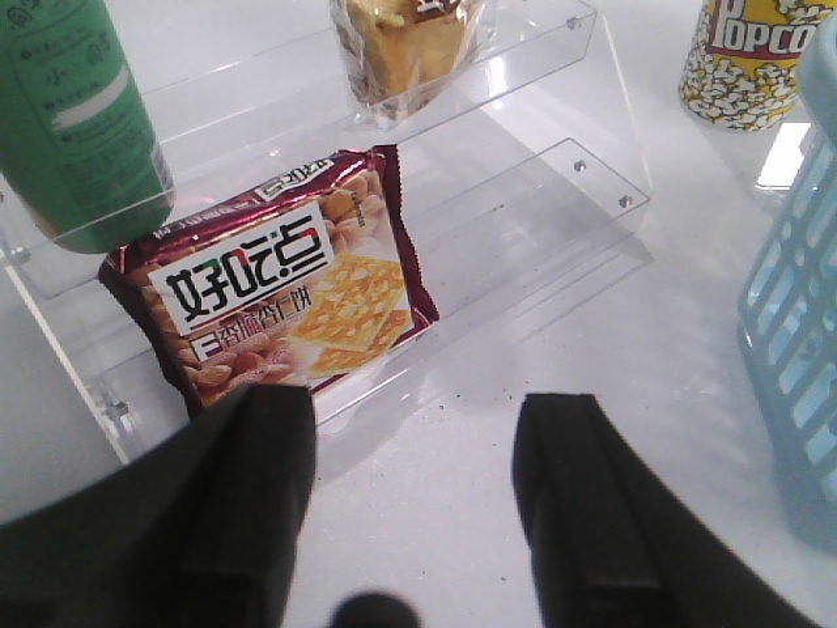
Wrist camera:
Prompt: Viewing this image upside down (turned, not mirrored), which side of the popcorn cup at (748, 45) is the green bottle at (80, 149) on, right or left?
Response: right

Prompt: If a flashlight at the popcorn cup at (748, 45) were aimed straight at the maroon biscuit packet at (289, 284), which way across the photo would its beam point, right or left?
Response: left

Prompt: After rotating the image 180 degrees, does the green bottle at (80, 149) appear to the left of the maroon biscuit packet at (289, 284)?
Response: no

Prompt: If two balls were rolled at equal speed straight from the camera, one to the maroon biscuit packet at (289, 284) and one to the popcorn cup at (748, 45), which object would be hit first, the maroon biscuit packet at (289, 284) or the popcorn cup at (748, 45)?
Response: the maroon biscuit packet

